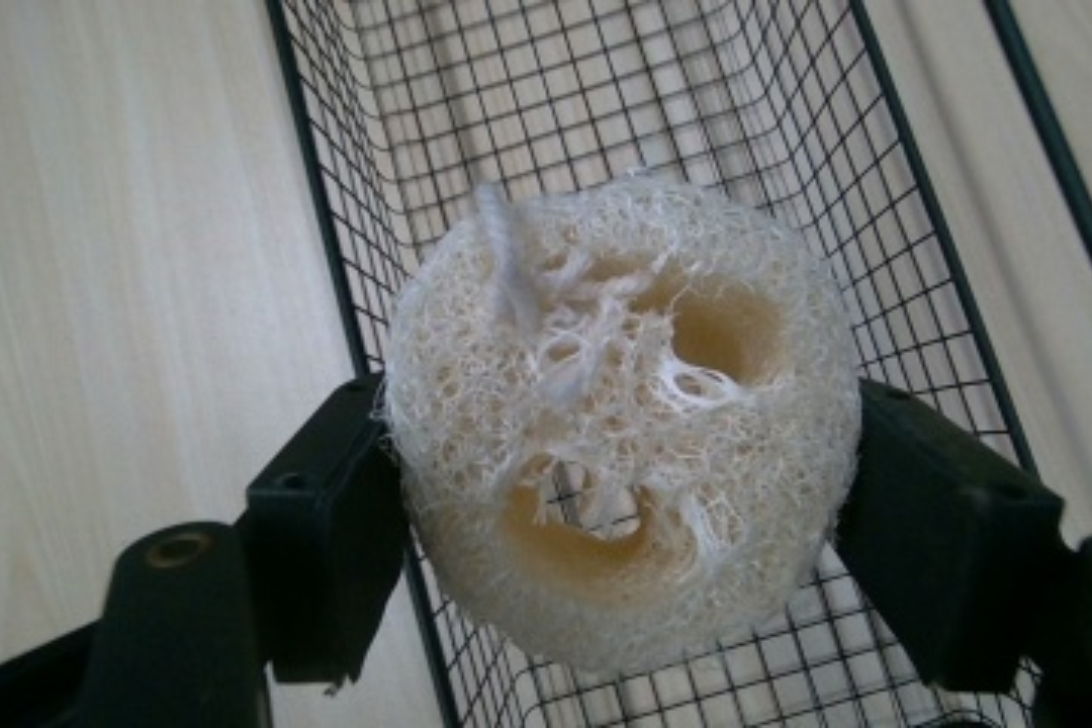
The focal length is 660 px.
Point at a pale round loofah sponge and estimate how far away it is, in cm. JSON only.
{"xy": [626, 395], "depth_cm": 7.7}
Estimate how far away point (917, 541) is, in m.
0.074
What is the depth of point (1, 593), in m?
0.244
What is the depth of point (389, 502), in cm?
8.3
